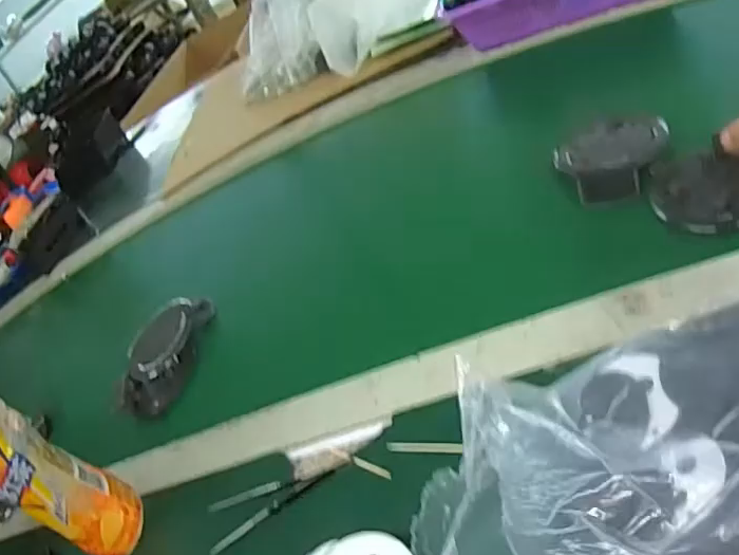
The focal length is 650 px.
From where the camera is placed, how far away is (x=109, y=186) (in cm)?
113.5

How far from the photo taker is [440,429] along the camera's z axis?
380mm

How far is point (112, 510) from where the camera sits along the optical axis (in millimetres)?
450

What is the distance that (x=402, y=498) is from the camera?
1.195ft

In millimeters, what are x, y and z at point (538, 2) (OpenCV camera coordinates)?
(156, -291, 630)

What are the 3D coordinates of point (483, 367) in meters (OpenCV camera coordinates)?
(0.069, 0.054, 0.392)

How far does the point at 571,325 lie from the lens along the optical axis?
37.9cm

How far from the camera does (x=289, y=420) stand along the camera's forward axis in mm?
453

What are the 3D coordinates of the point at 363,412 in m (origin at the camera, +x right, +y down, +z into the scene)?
(-0.006, 0.086, 0.420)

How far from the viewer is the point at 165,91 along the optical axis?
187.5cm

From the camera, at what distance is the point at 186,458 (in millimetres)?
484

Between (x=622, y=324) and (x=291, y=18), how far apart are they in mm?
705

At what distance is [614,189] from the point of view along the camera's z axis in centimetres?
43.7
